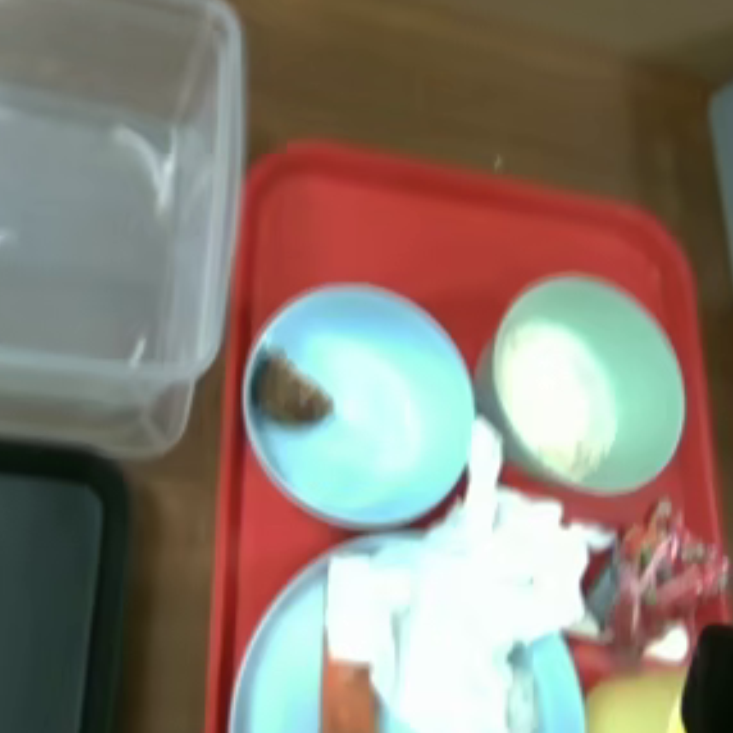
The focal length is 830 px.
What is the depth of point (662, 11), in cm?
55.2
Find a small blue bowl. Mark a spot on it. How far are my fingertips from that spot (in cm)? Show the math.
Where the fingertips would meet: at (280, 665), depth: about 9.5 cm
Small blue bowl: at (365, 467), depth: about 44.3 cm
Forward = object depth - fingertip depth = 44.3 - 9.5 = 34.8 cm
Right of the fingertips: about 4.2 cm
Down from the fingertips: about 1.7 cm
Distance = sqrt(forward^2 + right^2 + down^2) = sqrt(34.8^2 + 4.2^2 + 1.7^2) = 35.1 cm
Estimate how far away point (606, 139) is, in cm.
56.9
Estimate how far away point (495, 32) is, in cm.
56.8
